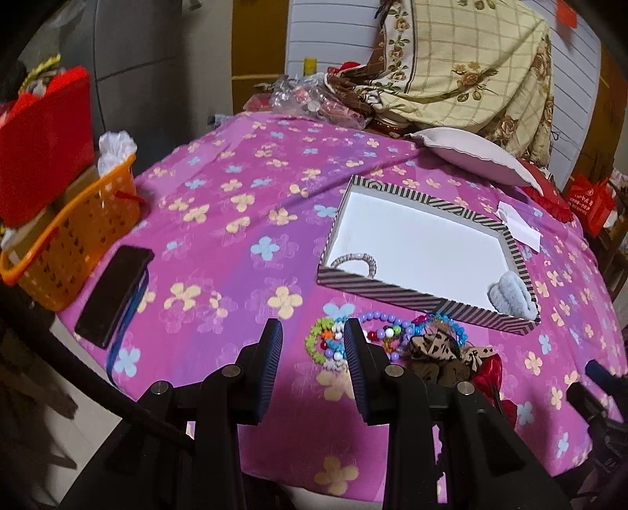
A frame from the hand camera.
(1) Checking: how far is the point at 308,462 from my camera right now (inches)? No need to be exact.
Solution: 6 inches.
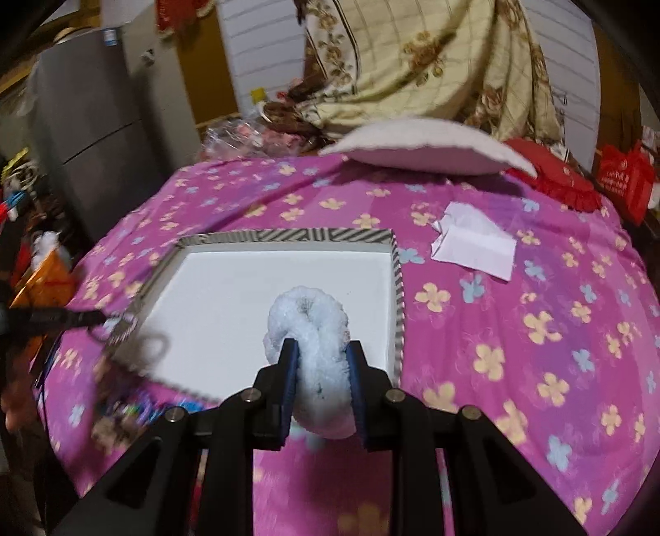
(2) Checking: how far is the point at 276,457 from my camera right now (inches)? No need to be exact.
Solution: 7 inches.
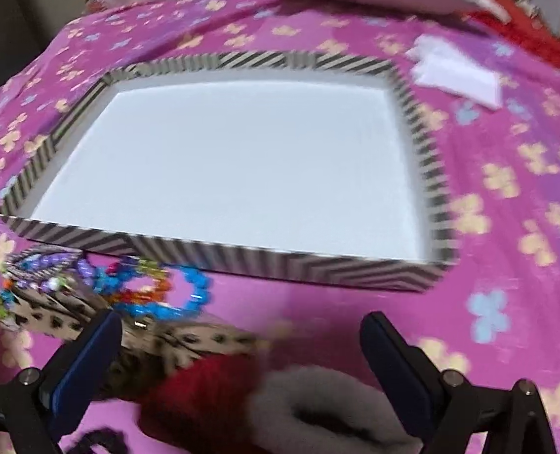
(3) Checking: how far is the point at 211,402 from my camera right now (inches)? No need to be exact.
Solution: 5 inches.
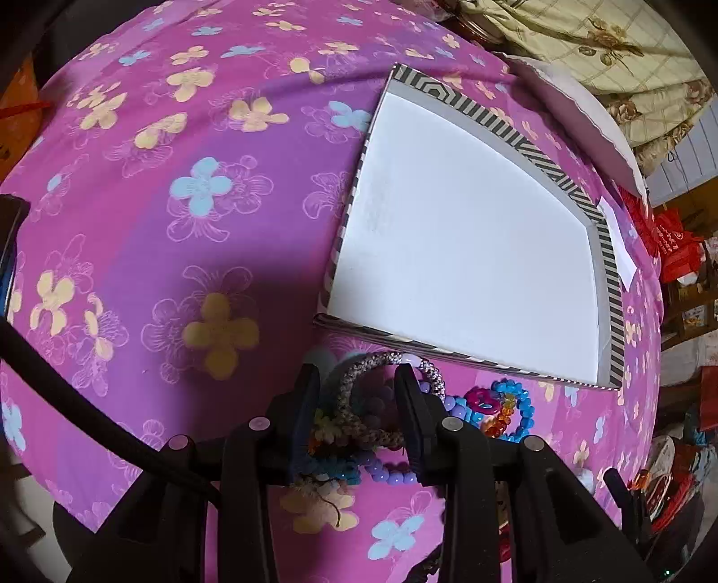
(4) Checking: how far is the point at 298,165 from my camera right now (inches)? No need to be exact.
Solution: 6 inches.
